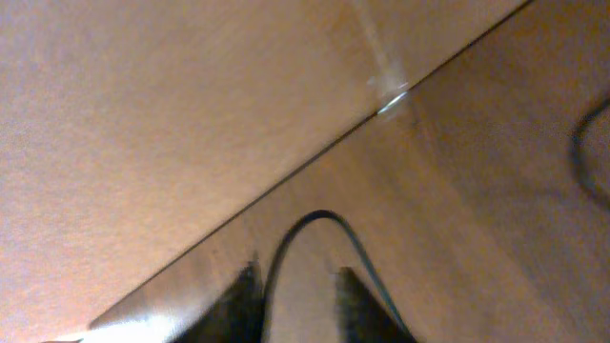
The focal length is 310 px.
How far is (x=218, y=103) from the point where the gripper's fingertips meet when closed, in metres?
0.11

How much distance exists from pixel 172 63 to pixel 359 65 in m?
0.11

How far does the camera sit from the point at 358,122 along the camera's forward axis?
0.814 feet

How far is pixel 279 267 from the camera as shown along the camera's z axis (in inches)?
9.83

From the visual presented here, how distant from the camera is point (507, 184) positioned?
0.20m

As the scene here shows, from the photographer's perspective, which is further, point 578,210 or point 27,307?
point 27,307

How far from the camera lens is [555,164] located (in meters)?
0.19

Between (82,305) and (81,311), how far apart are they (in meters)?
0.02

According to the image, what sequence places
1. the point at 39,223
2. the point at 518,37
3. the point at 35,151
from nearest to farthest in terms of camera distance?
the point at 35,151
the point at 39,223
the point at 518,37

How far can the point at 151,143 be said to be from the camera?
169 mm

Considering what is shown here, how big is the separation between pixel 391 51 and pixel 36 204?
0.22 metres

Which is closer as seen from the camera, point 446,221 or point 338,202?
point 446,221

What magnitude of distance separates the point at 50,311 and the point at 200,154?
21.4 cm

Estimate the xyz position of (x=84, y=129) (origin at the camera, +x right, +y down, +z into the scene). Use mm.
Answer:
(-103, -20, 143)

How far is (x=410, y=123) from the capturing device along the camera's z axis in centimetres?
23.1

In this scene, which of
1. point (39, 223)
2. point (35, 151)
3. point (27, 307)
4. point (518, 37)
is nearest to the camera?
point (35, 151)

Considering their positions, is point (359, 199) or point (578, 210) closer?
point (578, 210)

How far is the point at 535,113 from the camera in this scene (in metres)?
0.20

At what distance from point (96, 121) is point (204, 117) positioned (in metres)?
0.05

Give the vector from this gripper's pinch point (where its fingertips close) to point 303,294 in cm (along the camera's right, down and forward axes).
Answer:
(-0.1, 6.0, 14.1)

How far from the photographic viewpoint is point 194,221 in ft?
0.85

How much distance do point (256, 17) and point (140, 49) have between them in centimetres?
5.2

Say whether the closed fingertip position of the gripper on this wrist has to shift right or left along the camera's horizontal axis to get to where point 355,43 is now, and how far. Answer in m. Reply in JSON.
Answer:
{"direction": "right", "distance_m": 0.030}

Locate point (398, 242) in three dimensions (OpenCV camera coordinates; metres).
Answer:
(0.064, 0.049, 0.215)

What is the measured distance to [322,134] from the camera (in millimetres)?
241

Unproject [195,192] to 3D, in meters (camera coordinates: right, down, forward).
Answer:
(-0.081, 0.015, 0.227)

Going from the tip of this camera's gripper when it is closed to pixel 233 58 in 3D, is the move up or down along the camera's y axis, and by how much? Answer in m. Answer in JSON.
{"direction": "up", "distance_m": 0.089}
